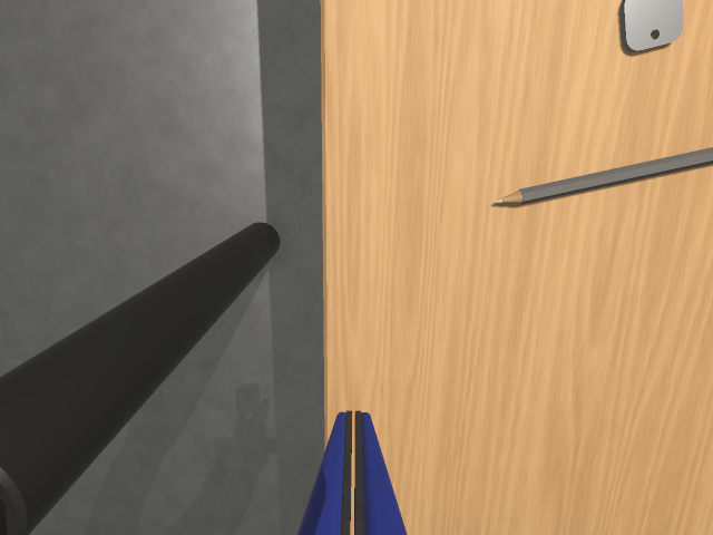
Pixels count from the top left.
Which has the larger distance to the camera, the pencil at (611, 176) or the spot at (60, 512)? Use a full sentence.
In terms of distance to the camera, between the pencil at (611, 176) and the spot at (60, 512) the larger belongs to the spot at (60, 512).
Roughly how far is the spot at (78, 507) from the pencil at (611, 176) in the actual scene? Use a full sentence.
The pencil at (611, 176) lies at a distance from the spot at (78, 507) of about 152.3 cm.
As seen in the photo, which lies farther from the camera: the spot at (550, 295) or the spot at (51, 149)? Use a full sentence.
Between the spot at (550, 295) and the spot at (51, 149), the one lying at greater depth is the spot at (51, 149).
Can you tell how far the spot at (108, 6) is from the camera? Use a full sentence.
From the lens, the spot at (108, 6) is about 84.9 cm away.
